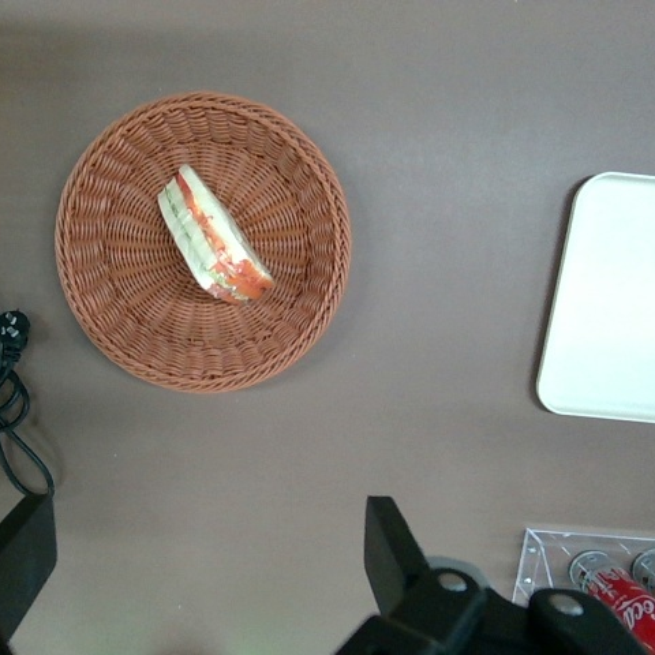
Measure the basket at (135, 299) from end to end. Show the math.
Real span ≈ 29.0 cm
Edges: (203, 93), (203, 390)
Span in the image = 390 − 93 = 297 px
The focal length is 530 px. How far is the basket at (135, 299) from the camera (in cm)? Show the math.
Depth = focal length × real span / span in the image = 530 × 29.0 / 297 = 51.8 cm
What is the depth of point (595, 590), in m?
0.59
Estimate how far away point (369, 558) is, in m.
0.14
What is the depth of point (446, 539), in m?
0.63
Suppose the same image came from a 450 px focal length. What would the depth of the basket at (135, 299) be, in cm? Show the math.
Depth = focal length × real span / span in the image = 450 × 29.0 / 297 = 43.9 cm
